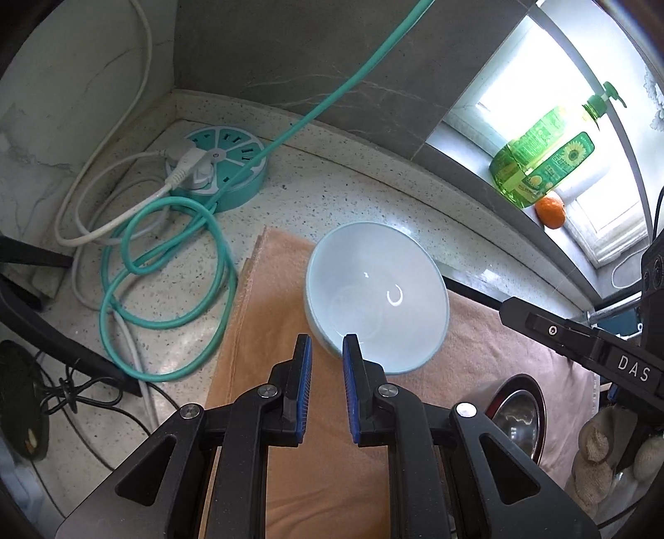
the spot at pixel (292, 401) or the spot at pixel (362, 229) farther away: the spot at pixel (362, 229)
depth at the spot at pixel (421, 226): 335 mm
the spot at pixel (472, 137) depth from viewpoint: 342 mm
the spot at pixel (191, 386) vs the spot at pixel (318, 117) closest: the spot at pixel (191, 386)
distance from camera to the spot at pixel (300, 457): 153 mm
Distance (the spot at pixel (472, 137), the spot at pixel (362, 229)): 344 mm
